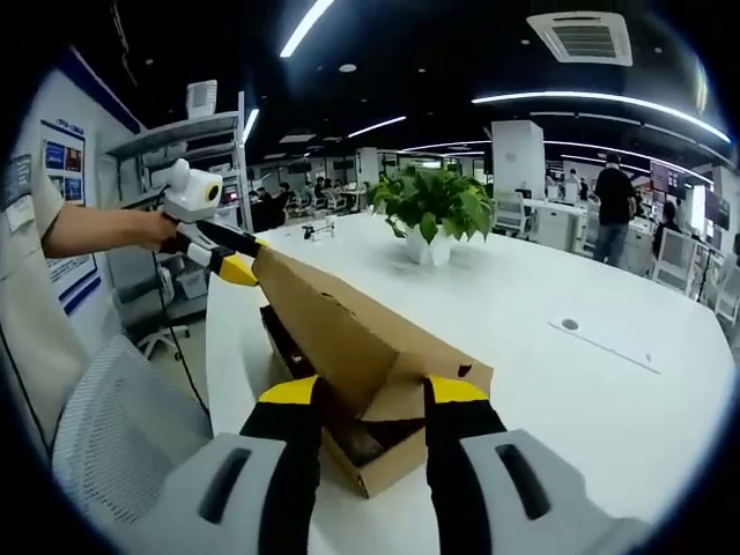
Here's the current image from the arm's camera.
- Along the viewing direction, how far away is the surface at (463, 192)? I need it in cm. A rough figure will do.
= 61
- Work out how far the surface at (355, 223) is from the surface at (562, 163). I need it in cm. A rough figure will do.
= 636
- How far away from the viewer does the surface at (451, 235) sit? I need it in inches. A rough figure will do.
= 26
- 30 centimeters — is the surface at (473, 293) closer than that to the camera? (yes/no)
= no
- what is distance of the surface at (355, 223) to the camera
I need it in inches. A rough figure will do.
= 58
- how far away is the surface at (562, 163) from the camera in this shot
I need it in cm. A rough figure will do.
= 436
